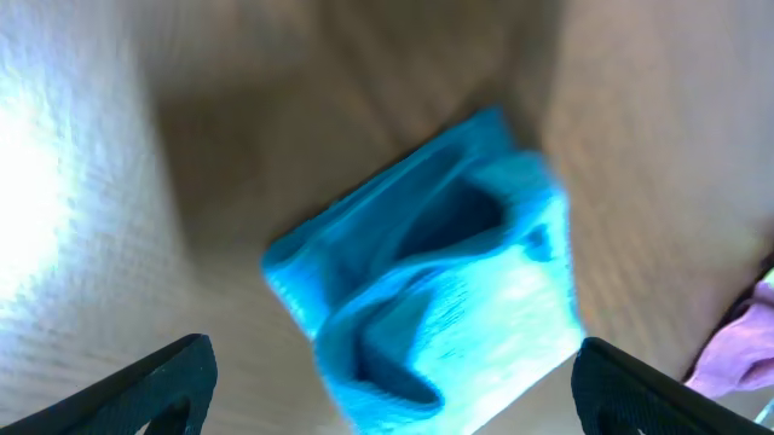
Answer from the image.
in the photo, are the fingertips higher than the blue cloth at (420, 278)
No

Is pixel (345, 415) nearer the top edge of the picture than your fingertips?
No

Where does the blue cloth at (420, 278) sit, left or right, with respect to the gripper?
Right

